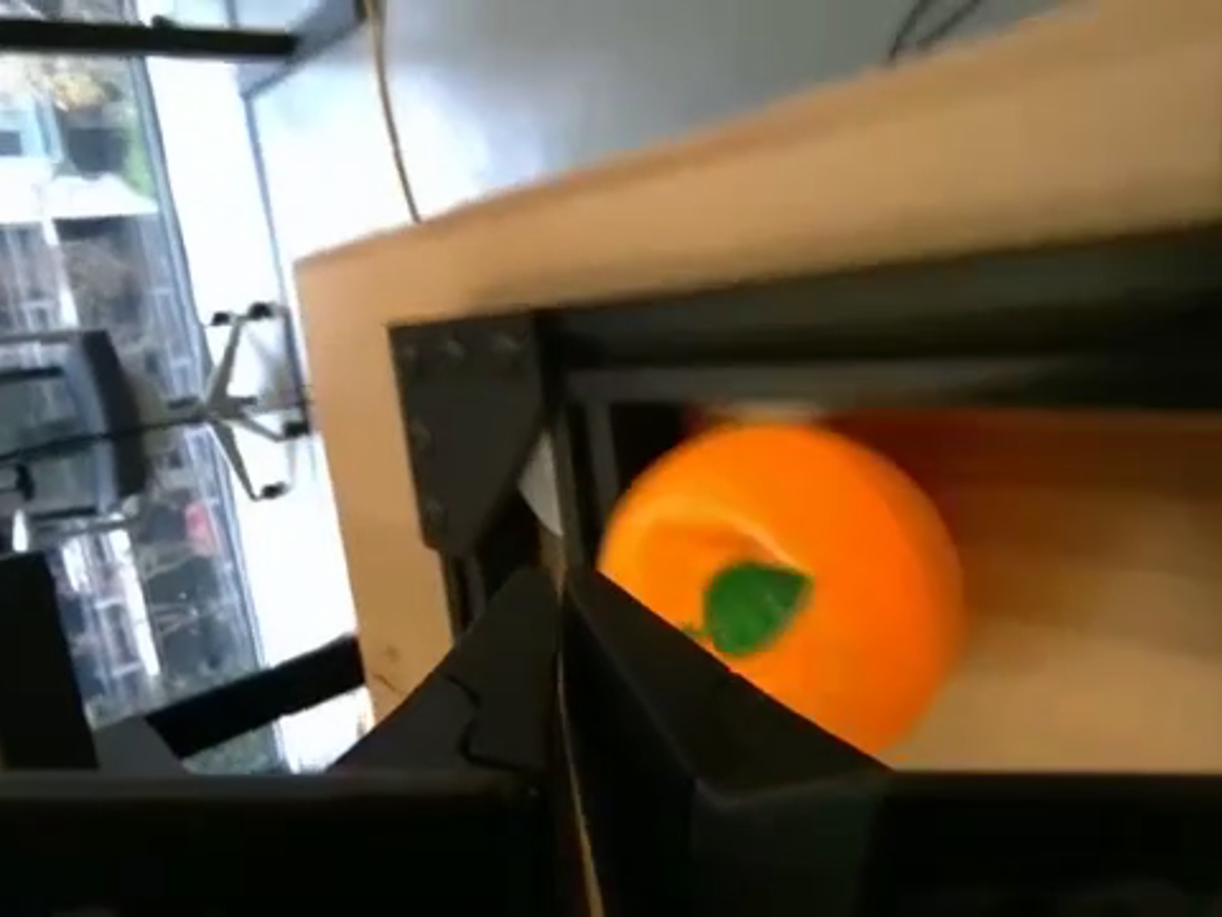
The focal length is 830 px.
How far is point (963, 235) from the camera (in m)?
0.114
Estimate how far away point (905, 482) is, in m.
0.115
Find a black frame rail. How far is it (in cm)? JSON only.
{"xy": [1141, 322], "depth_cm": 8.5}
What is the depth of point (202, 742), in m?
1.107
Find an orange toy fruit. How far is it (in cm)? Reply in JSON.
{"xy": [775, 543], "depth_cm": 10.4}
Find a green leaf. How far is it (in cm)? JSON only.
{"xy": [757, 594], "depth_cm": 10.5}
